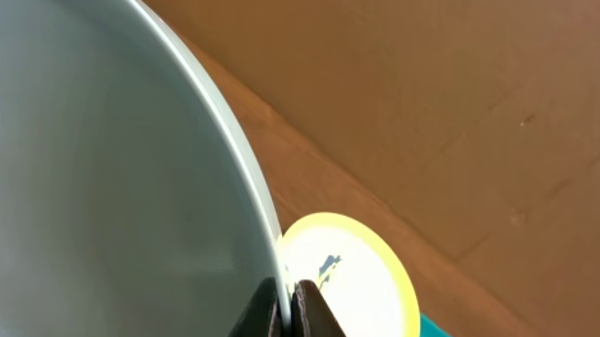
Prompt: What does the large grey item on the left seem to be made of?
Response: Smooth, shiny metal or plastic

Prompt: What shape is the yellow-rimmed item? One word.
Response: Round

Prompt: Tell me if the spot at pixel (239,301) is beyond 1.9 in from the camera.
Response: Yes.

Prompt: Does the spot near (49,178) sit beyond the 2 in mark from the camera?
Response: Yes.

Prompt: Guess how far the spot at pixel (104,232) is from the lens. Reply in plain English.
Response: It's about 4.6 in away.

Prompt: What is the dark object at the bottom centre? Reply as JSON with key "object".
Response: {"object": "gripper fingers"}

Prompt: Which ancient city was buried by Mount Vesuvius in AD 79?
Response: Pompeii was buried by the eruption of Mount Vesuvius in AD 79.

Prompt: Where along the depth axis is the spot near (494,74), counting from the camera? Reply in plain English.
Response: Approximately 21.0 in.

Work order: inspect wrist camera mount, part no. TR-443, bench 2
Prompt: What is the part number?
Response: The part number is TR-443.

